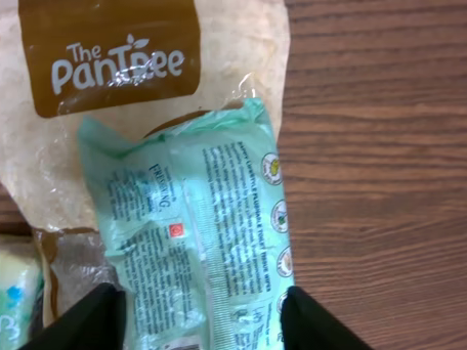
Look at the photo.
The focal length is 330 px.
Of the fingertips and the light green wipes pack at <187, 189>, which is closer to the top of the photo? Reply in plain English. The light green wipes pack at <187, 189> is closer to the top edge than the fingertips.
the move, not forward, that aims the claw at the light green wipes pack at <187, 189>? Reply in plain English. To point right at the light green wipes pack at <187, 189>, I need to shift 0.003 meters left and 0.015 meters up.
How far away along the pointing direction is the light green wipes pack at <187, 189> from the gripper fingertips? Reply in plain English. Projected onto the approach axis, the distance from the fingertips to the light green wipes pack at <187, 189> comes to 0.041 meters.
